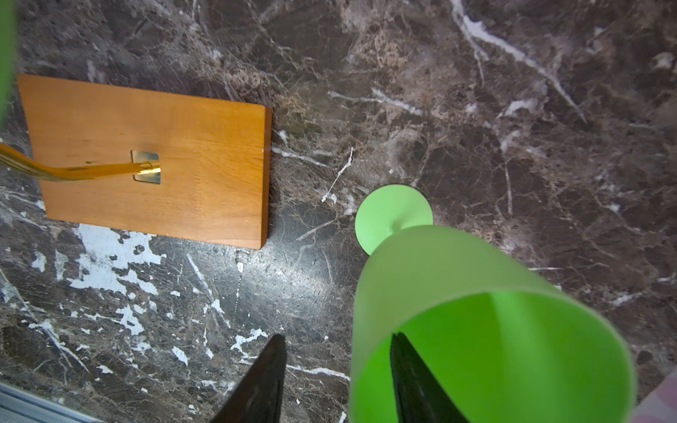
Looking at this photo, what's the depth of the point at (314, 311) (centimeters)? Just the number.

26.2

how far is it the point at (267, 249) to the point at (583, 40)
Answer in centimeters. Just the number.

31.6

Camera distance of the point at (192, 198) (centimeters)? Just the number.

21.5

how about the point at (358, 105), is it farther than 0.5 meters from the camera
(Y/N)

N

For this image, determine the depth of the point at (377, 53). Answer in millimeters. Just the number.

195

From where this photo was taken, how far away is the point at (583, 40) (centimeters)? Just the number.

18.4

